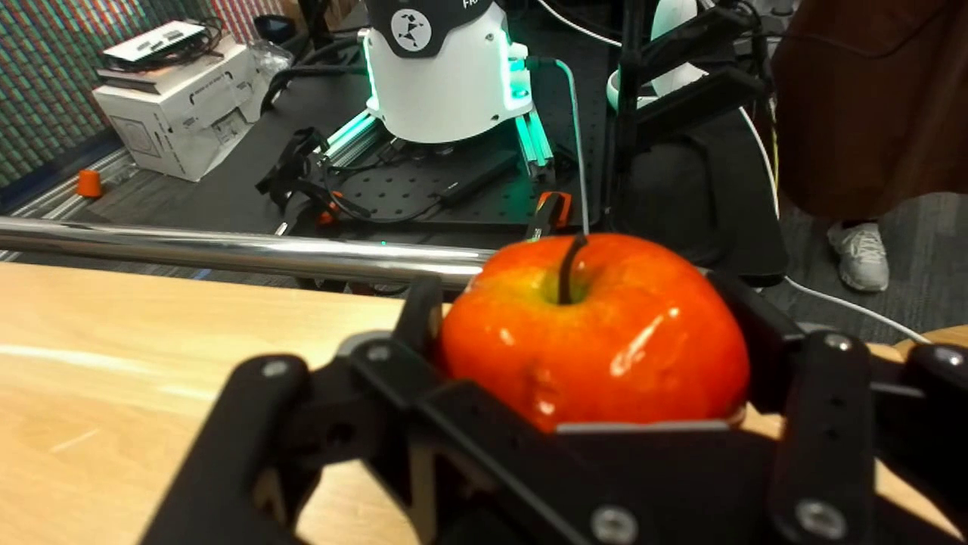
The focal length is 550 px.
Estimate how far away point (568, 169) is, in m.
0.571
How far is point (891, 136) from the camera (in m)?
1.014
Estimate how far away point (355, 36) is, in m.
0.806
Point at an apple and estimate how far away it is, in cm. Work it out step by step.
Position in the image: (597, 333)
Endpoints: (442, 341), (735, 320)
Size in pixels = √((735 − 442)² + (341 − 320)²) = 294 px
True size ≈ 7.0 cm
Distance from the camera = focal length × true size ÷ size in pixels = 550 × 7.0 ÷ 294 = 13.1 cm
